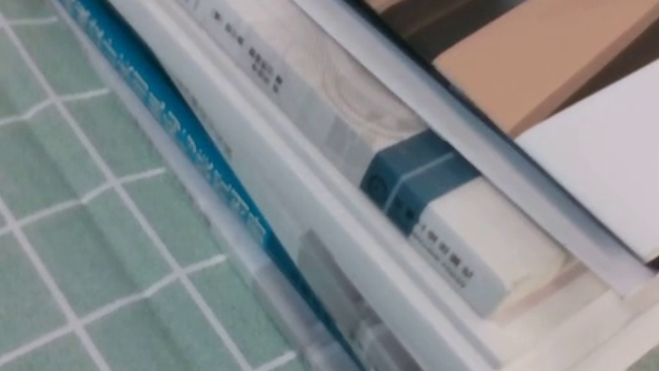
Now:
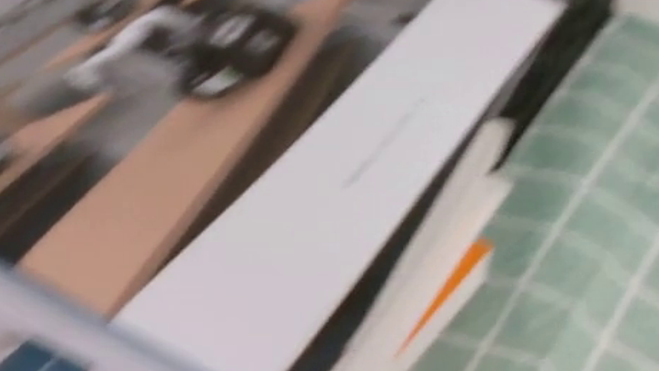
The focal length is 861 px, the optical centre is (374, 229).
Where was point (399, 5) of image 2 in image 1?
out of view
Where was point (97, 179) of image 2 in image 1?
[508, 8]
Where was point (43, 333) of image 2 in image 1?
[442, 129]
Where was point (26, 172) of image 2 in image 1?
out of view
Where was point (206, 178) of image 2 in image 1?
[612, 35]
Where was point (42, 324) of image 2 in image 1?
[442, 121]
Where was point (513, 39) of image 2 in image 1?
out of view
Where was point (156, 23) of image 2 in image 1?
out of view
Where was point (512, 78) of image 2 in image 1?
out of view
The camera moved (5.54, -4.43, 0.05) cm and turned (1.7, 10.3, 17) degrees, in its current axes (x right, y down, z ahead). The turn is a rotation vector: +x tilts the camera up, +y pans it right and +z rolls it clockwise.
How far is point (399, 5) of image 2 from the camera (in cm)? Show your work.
In image 1: out of view, so can't triangulate
Depth by eye ≈ 33.5 cm
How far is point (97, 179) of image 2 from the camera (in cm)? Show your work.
In image 1: (508, 8)
Lens distortion: small
With the camera's turn undone = (508, 8) rotated by (-1.7, -10.3, -17) degrees = (288, 29)
Shift in x = 288 - 97 = 191 px
Pixels from centre = 288 - 374 = -86 px
Depth = (focal length · move right - pixels from centre · move ahead) / shift = (861 · 5.54 - (-86) · 0.05) / 191 = (4769.94 - (-4.3)) / 191 = 4774.24 / 191 = 25.0 cm
